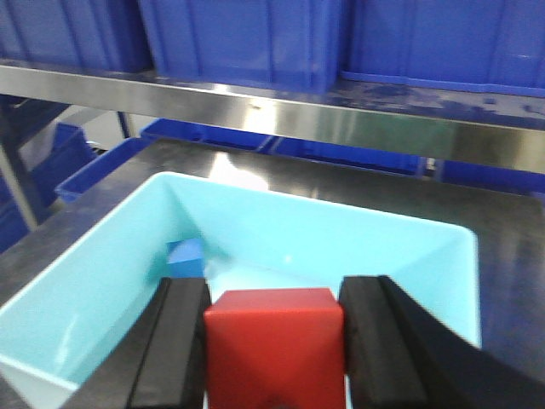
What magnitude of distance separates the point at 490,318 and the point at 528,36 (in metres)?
0.44

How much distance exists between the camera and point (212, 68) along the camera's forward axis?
2.334 feet

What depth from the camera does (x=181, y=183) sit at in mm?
459

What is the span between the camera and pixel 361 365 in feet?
0.27

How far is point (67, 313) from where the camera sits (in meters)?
0.35

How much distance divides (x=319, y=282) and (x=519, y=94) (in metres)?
0.47

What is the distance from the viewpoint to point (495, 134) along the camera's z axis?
1.763 ft

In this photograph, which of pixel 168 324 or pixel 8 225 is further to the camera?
pixel 8 225

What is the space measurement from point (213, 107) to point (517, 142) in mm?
431

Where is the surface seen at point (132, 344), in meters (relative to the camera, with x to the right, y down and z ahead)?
(-0.028, 0.031, 0.084)

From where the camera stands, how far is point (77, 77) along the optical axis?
0.74 meters

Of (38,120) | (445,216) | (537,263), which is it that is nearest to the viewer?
(537,263)

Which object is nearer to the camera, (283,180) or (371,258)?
(371,258)

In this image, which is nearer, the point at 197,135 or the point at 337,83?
the point at 337,83

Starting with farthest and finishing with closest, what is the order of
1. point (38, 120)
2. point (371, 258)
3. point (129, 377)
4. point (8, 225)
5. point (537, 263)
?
point (8, 225)
point (38, 120)
point (537, 263)
point (371, 258)
point (129, 377)

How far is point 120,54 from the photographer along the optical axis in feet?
2.45

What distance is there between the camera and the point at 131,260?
1.369 feet

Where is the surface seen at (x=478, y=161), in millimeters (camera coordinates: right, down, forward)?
(274, -38, 562)

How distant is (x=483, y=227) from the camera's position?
52.8 cm

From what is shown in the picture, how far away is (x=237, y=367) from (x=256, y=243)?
35.5 cm

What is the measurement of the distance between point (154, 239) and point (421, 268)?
0.886ft

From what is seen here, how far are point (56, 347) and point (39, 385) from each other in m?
0.07

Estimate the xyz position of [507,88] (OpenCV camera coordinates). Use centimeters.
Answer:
(36.7, -16.0, 66.2)
